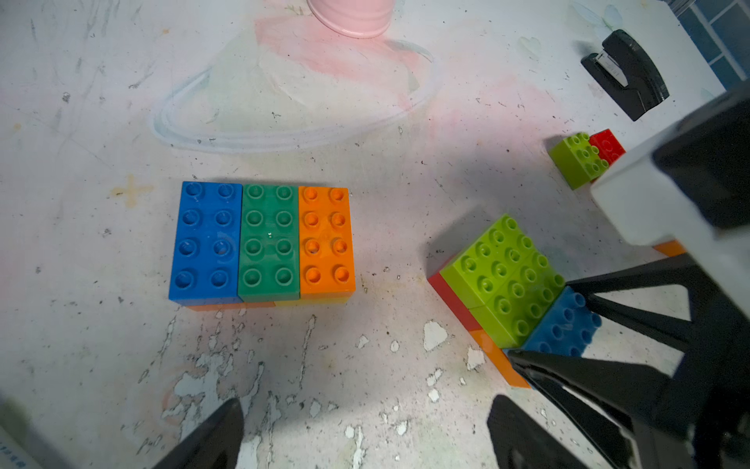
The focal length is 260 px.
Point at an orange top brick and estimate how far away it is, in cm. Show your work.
Pixel: (326, 251)
Edges: (326, 187), (328, 297)
Size in pixels = sqrt((328 - 326)**2 + (297 - 187)**2) = 110 px
Actual size ~ 6.5 cm
Distance from the camera = focal length * actual size / size in pixels = 260 * 6.5 / 110 = 15.4 cm
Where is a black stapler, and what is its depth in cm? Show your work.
Pixel: (623, 69)
Edges: (602, 45), (655, 105)
Size in pixels = sqrt((655 - 602)**2 + (105 - 45)**2) = 80 px
Actual size ~ 9.4 cm
Distance from the camera = focal length * actual size / size in pixels = 260 * 9.4 / 80 = 30.6 cm
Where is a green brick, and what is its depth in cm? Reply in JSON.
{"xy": [574, 155], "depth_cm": 26.1}
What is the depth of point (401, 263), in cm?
20.6
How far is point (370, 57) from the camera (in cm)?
26.7
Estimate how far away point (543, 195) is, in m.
0.26
